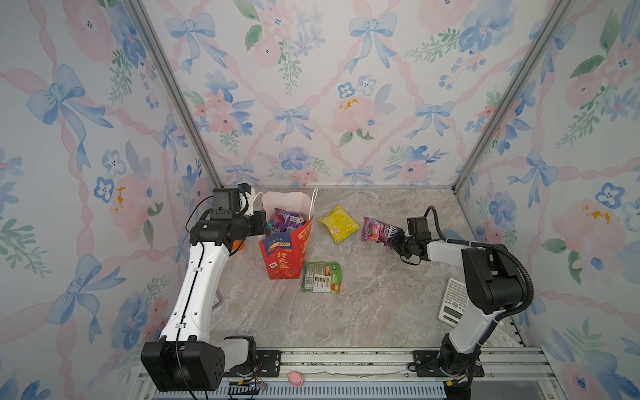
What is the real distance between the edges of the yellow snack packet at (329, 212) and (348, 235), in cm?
12.7
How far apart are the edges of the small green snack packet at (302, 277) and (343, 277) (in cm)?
15.1
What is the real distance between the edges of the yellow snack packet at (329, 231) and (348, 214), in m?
0.11
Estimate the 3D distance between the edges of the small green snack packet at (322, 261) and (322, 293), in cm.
11.8
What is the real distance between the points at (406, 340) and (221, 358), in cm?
59.2
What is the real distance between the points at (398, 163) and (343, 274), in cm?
58.7
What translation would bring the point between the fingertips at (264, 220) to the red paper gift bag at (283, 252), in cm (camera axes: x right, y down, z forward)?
5.4, 10.5, 3.2
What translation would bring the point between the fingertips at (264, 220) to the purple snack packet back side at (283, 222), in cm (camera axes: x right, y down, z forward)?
4.6, 0.8, 8.5
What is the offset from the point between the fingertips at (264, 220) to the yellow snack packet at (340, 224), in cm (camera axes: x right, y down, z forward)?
25.5, 2.7, 27.6
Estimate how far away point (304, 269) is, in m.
0.94
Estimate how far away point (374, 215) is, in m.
1.13
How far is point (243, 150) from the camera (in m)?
1.11
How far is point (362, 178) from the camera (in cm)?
125.0
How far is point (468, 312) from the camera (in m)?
0.59
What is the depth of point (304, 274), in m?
0.93
